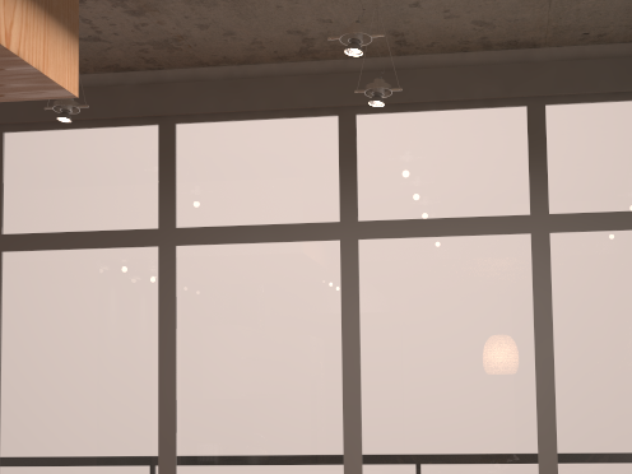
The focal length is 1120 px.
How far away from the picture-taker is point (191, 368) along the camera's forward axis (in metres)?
6.14

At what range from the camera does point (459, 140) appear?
6070 mm

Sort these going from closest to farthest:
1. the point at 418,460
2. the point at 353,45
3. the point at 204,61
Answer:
the point at 353,45, the point at 418,460, the point at 204,61

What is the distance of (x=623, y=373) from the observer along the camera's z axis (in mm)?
5763

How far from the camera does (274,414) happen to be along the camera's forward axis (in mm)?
6033

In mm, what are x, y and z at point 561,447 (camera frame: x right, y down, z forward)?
(1270, 1093, 5765)

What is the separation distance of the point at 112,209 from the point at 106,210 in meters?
0.04

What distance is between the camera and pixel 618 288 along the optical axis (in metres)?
5.83

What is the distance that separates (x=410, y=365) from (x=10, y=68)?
2.99 meters

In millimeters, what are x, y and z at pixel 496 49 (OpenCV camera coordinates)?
(973, -1010, 6087)

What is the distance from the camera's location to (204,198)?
20.5 feet

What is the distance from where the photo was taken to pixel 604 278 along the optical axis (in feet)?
19.2

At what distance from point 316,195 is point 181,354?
1.15 m

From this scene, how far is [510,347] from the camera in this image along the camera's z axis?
19.3 feet

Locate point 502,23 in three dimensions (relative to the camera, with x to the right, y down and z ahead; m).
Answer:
(0.94, -1.07, 5.67)

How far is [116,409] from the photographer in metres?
6.18

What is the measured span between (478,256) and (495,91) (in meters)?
0.89

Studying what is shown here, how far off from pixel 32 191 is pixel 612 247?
323cm

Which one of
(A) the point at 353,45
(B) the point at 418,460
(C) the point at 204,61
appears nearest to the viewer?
(A) the point at 353,45

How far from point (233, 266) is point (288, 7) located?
1.51 meters

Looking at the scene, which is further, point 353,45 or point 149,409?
point 149,409

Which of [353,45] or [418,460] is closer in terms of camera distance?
[353,45]
